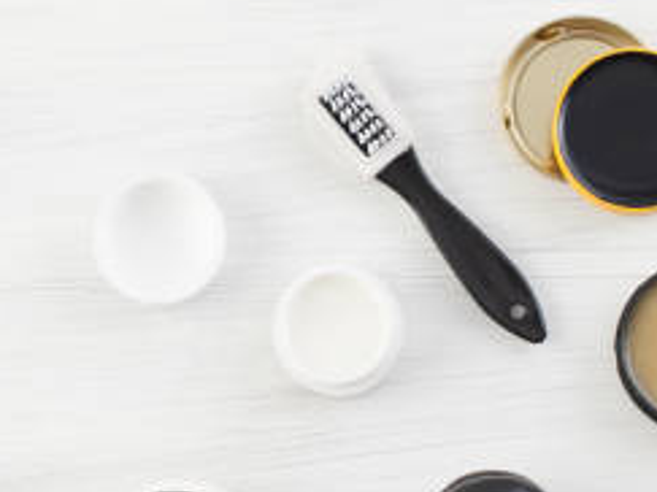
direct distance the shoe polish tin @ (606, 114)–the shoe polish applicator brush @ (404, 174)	10.0 centimetres
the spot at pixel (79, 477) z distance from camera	91.2 centimetres
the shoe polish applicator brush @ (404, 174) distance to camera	88.6 centimetres
